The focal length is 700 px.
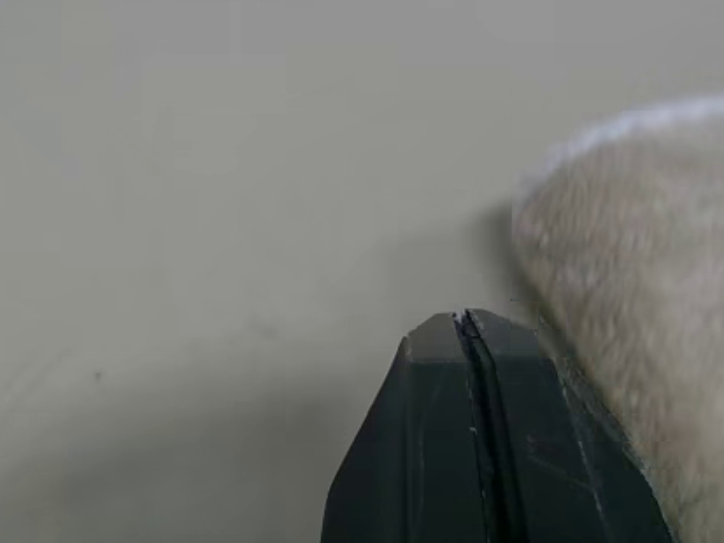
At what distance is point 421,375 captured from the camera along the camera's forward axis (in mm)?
75

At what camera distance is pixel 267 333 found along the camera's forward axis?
0.594ft

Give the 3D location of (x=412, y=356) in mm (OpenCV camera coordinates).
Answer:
(6, 10, 79)

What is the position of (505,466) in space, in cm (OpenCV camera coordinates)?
(1.3, 1.8, 6.4)

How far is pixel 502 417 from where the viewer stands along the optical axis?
68mm

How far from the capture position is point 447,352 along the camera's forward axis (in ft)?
0.26

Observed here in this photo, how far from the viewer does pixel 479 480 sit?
0.06 metres

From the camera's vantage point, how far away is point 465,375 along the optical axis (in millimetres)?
74

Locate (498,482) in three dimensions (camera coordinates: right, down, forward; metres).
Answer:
(0.013, 0.019, 0.063)

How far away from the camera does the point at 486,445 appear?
6.7cm

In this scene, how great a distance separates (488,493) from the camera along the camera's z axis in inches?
2.48

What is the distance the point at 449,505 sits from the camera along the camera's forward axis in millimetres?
61
